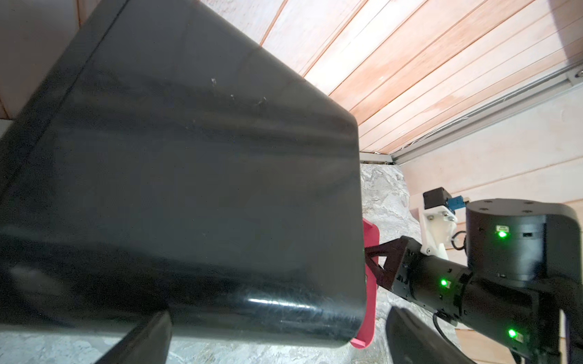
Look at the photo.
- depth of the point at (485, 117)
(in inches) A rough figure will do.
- about 22 inches
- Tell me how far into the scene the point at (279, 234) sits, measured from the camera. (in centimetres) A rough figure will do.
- about 13 centimetres
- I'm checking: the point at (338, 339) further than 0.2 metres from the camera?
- no
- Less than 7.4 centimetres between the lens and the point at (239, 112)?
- no
